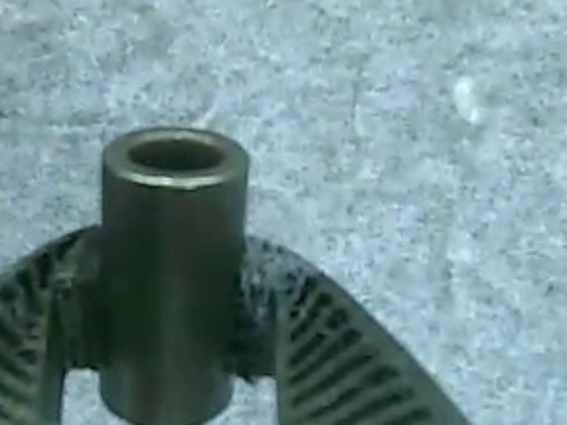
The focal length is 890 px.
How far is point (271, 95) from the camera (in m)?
0.187
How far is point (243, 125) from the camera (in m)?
0.186
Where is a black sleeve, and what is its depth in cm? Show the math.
Position in the image: (172, 246)
Endpoints: (99, 275), (237, 281)
Size in the image = √((237 − 99)² + (281 − 275)²) = 138 px
Real size ≈ 1.7 cm
Depth = focal length × real size ÷ size in the image = 890 × 1.7 ÷ 138 = 11.0 cm
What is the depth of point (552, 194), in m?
0.177
